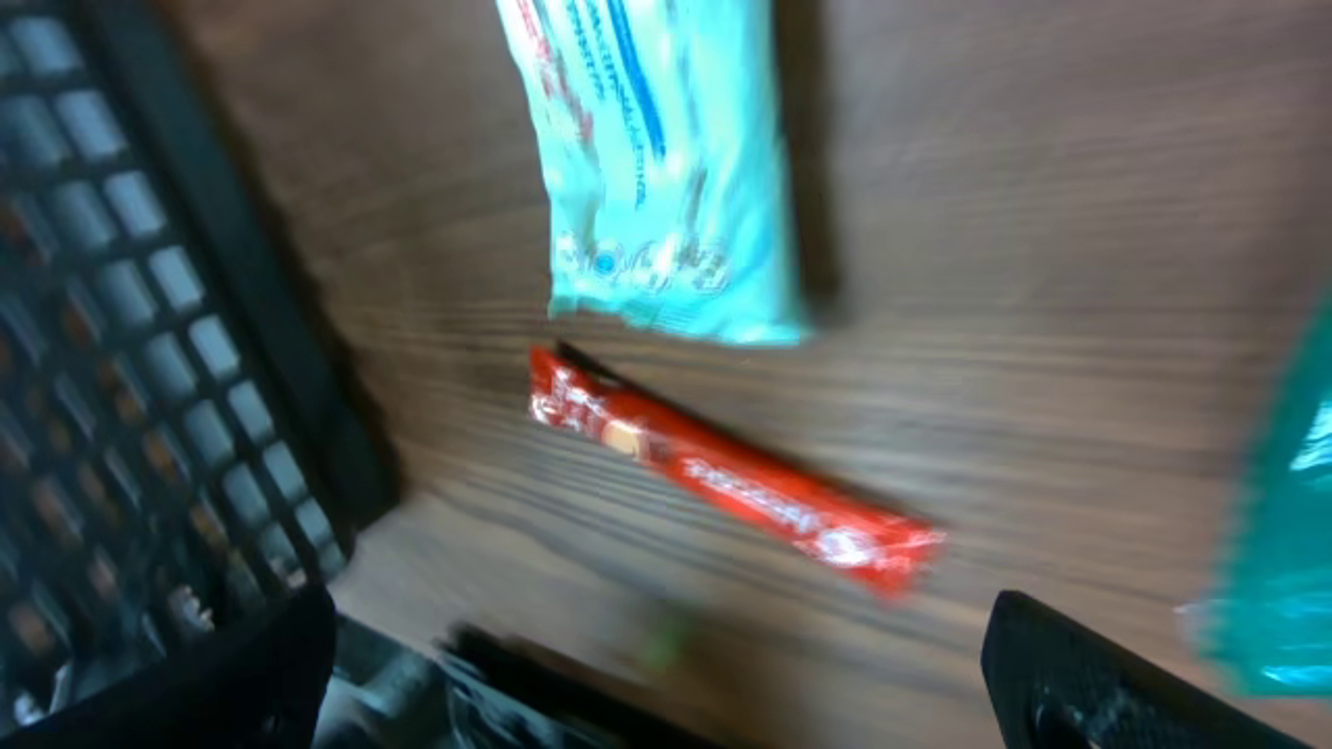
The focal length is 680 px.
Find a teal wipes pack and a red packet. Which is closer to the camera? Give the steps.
Teal wipes pack: pixel (650, 82), depth ≈ 15.9 cm
Red packet: pixel (871, 541), depth ≈ 21.0 cm
Compare the depths: 15.9 < 21.0
Closer: teal wipes pack
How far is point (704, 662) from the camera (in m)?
0.30
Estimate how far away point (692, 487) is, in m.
0.24
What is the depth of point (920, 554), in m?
0.21
